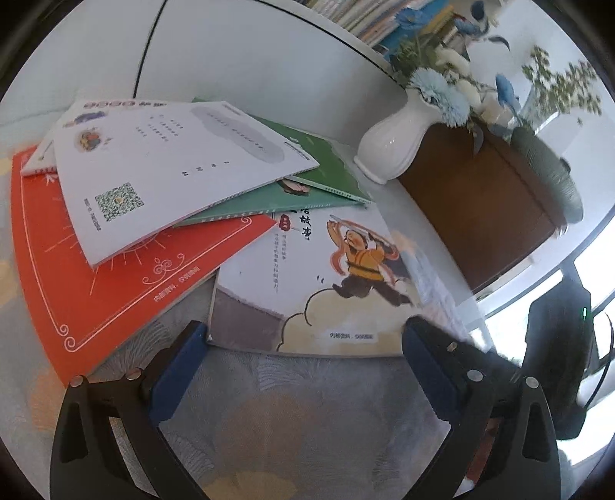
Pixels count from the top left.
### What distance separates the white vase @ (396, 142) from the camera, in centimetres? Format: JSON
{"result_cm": 31.7}

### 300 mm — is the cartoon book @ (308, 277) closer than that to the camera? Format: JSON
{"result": true}

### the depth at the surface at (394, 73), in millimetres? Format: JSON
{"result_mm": 290}

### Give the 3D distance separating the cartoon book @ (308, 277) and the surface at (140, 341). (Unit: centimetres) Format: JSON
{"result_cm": 11.1}

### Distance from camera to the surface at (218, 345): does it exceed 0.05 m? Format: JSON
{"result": true}

